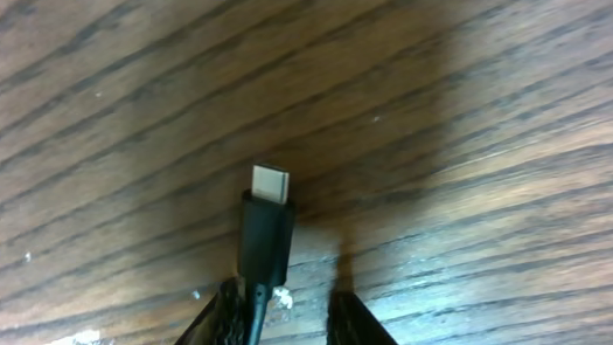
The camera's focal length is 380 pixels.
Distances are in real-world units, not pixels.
Pixel column 415, row 39 and pixel column 58, row 288 sit about 10.6 centimeters from each other.
The actual distance between pixel column 434, row 75 and pixel column 28, row 85 is close to 8.4 centimeters.
The z-distance from the camera to pixel column 547, row 260 is 9.0 centimeters.
